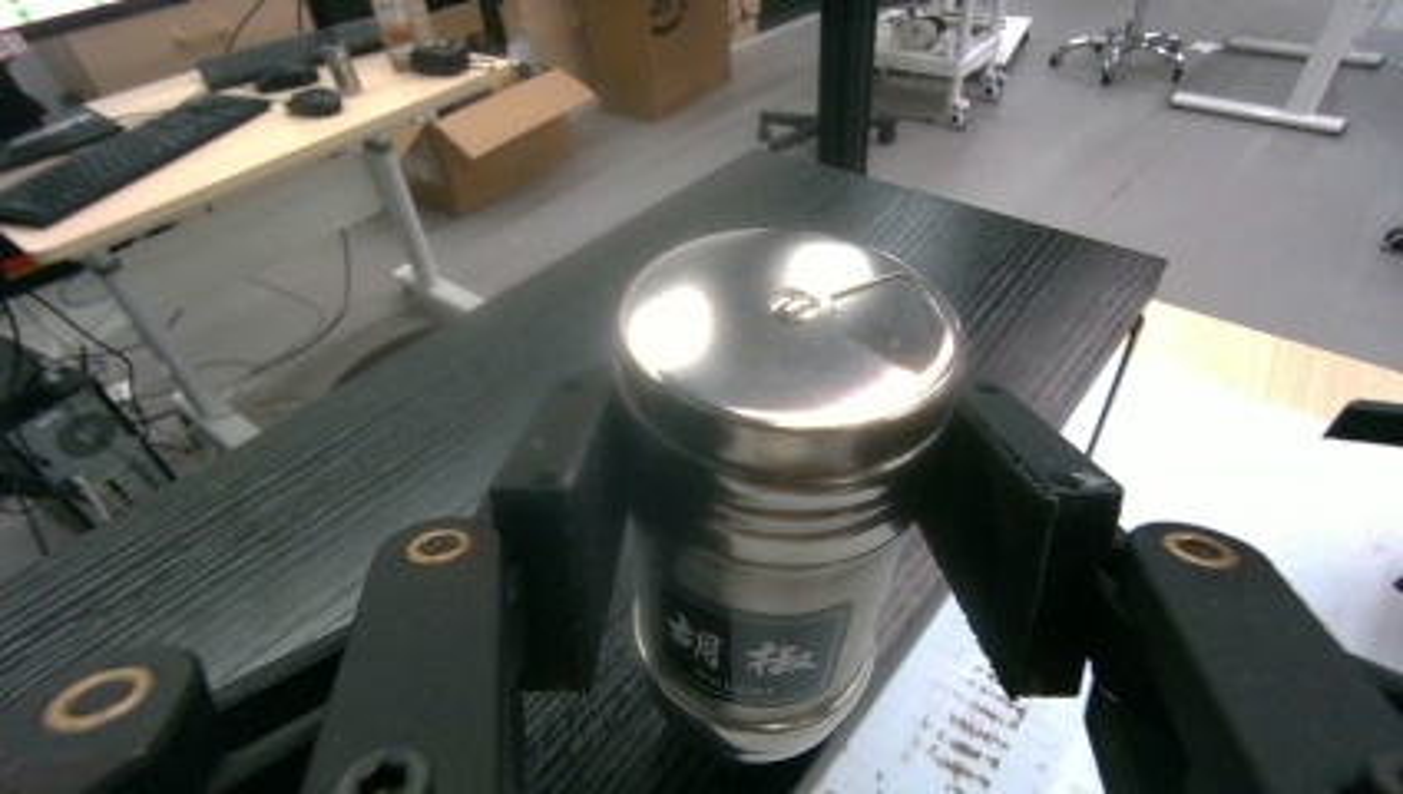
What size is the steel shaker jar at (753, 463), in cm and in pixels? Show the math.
Real span ≈ 6.9 cm
Edges: (675, 719), (822, 238)
Apparent span = √((822 − 675)² + (719 − 238)²) = 503 px
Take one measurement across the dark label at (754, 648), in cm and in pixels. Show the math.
Real span ≈ 2.3 cm
Edges: (656, 638), (833, 657)
Apparent span = √((833 − 656)² + (657 − 638)²) = 178 px
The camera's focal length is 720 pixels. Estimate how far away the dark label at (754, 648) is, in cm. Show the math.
Depth = focal length × real span ÷ apparent span = 720 × 2.3 ÷ 178 = 9.3 cm
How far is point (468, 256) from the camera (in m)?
2.072
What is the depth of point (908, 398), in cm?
7.0
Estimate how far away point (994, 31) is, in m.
2.558
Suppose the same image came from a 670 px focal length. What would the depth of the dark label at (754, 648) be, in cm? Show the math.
Depth = focal length × real span ÷ apparent span = 670 × 2.3 ÷ 178 = 8.7 cm
